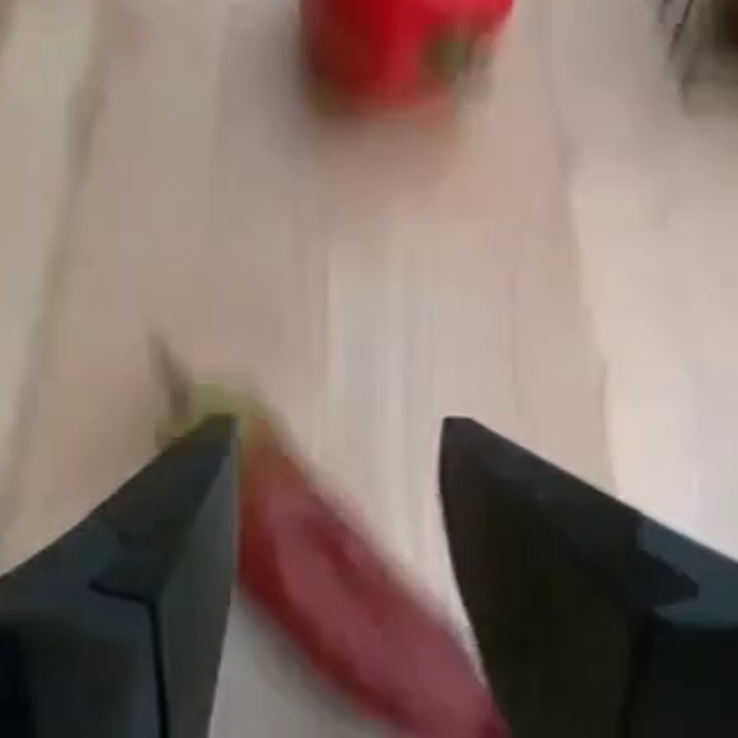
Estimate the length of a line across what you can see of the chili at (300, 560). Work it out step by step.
Real size ≈ 3.5 cm
Edges: (254, 600), (354, 515)
Apparent size = √((354 − 254)² + (600 − 515)²) = 131 px
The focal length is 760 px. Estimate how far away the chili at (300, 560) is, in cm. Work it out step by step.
Depth = focal length × real size / apparent size = 760 × 3.5 / 131 = 20.3 cm
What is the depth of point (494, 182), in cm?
30.2
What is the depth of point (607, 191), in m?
0.302
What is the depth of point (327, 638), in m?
0.186
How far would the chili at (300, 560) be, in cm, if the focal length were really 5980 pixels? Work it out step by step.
Depth = focal length × real size / apparent size = 5980 × 3.5 / 131 = 159.8 cm
